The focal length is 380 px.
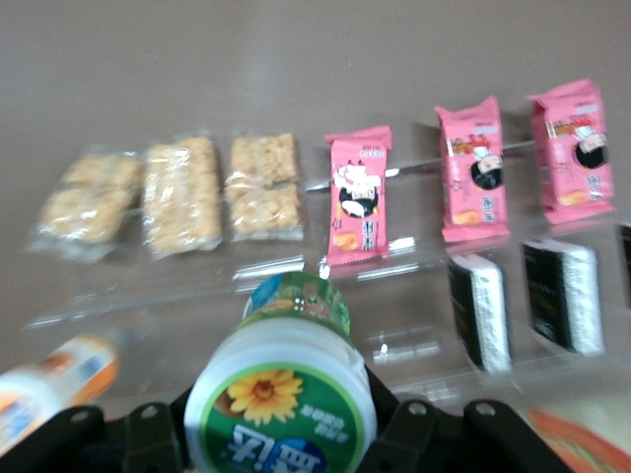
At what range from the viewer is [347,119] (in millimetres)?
385

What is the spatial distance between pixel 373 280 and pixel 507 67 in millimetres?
258

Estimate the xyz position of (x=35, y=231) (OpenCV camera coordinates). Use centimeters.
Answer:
(-29.0, -0.6, 38.5)

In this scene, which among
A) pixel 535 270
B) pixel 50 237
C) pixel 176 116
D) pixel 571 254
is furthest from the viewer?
pixel 176 116

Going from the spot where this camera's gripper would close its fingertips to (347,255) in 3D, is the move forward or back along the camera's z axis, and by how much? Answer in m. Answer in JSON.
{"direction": "forward", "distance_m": 0.185}

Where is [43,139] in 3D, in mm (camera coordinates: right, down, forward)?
(-279, -99, 380)

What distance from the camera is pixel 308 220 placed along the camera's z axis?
387 millimetres

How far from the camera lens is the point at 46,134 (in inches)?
14.94

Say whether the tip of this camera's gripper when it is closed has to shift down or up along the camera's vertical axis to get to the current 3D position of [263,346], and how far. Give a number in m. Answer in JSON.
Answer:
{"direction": "up", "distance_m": 0.024}

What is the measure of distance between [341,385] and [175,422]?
1.77 inches

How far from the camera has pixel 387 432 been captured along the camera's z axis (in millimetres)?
91

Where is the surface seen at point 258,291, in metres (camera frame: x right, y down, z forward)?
(-0.027, 0.024, 0.170)

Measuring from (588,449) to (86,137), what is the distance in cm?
48.1

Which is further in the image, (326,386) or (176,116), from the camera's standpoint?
(176,116)

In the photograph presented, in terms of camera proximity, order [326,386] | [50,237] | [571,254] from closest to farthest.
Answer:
[326,386] → [571,254] → [50,237]

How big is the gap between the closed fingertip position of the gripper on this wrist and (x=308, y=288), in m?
0.033

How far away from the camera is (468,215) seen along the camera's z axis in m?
0.329

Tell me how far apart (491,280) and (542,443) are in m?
0.184

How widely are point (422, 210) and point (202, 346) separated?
268mm

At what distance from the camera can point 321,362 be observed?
0.334 feet

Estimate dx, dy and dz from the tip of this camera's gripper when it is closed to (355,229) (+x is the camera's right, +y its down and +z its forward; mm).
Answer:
(40, -60, 174)

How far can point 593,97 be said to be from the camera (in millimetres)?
329

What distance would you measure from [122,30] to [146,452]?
0.420 meters

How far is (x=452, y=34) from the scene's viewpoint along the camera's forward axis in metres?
0.383

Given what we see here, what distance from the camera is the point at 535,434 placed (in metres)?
0.090

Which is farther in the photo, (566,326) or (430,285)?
(430,285)

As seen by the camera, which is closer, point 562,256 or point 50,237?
point 562,256
